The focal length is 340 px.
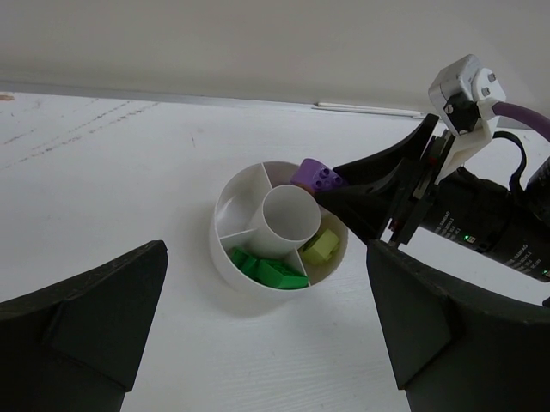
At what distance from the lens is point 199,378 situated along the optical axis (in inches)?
14.21

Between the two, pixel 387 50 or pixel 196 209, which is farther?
pixel 387 50

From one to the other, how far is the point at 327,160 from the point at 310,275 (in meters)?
0.223

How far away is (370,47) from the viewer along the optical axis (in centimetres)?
49.7

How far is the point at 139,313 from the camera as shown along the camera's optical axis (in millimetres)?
123

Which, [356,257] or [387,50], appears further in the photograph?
[387,50]

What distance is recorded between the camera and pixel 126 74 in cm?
47.2

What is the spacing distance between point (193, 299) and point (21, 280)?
0.178 m

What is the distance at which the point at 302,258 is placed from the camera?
0.385 meters

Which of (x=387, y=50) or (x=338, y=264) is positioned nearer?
(x=338, y=264)

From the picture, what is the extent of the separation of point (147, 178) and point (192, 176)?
0.185ft

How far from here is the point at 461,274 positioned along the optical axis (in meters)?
0.518

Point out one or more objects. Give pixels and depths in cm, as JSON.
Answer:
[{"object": "pale yellow-green brick", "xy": [320, 246], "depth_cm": 37.3}]

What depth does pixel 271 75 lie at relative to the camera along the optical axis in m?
0.524

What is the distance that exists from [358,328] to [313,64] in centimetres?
39.0

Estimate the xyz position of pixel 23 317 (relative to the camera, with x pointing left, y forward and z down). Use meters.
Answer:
(0.053, 0.069, 0.022)

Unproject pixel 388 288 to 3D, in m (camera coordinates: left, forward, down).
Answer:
(-0.040, 0.122, 0.028)

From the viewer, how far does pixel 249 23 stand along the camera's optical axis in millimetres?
427
